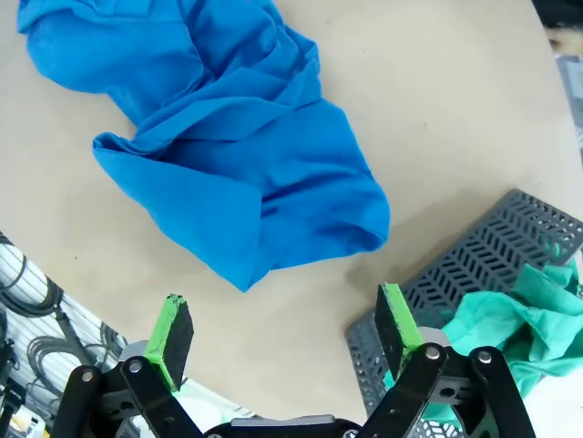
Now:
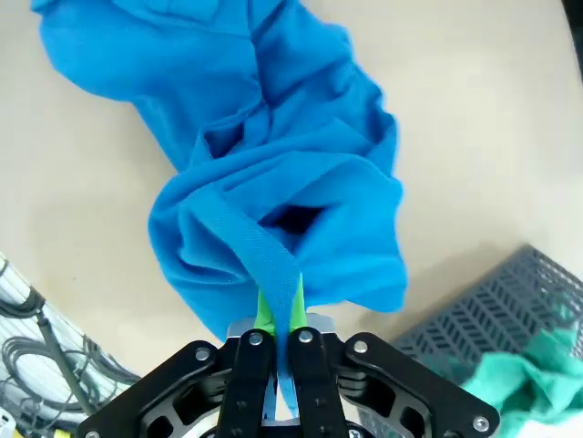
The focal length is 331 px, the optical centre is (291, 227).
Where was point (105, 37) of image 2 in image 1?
[73, 41]
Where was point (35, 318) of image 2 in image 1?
[53, 314]
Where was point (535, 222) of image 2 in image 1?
[519, 165]
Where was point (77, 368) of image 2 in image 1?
[98, 361]
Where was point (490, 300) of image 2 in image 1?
[480, 247]
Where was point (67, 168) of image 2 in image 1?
[61, 157]
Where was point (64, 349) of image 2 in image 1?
[84, 343]
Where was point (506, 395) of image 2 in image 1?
[503, 344]
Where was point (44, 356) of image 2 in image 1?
[66, 352]
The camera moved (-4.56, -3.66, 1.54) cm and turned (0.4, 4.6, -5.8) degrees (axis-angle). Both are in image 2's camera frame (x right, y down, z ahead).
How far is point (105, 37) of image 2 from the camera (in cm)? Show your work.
In image 1: (73, 41)
Lens distortion: too large to triangulate
Depth by eye ≈ 13.2 cm
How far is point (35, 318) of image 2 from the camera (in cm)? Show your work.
In image 1: (53, 314)
Lens distortion: too large to triangulate
Depth by eye ≈ 41.8 cm
